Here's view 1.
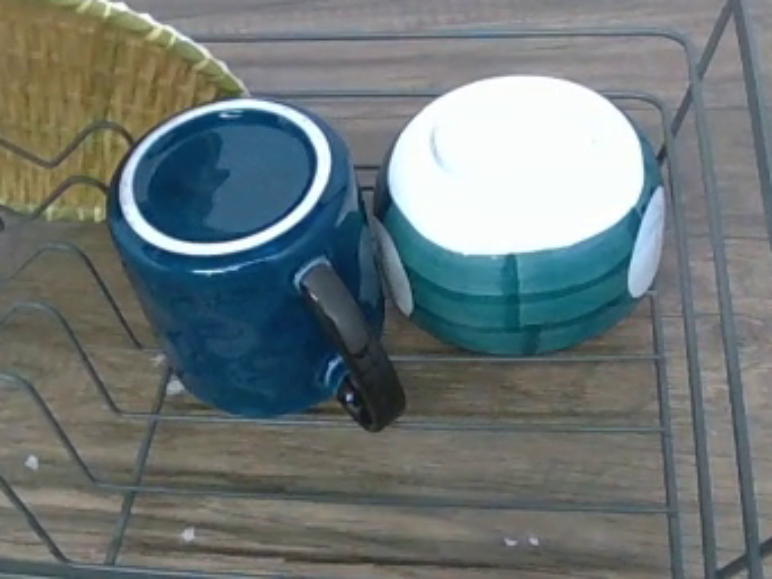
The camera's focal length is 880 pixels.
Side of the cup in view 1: right.
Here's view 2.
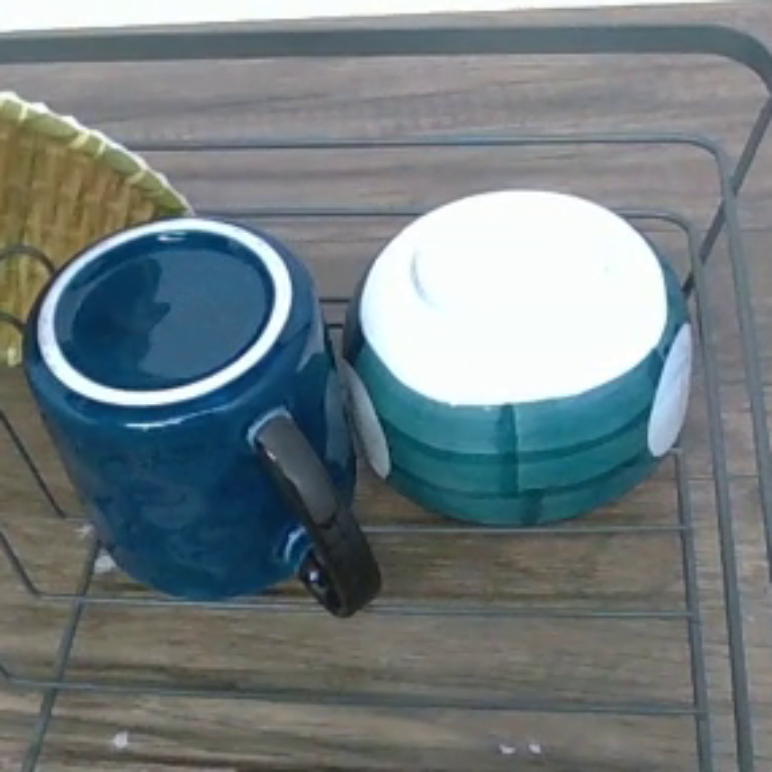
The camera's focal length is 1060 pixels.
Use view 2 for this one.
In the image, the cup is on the right.
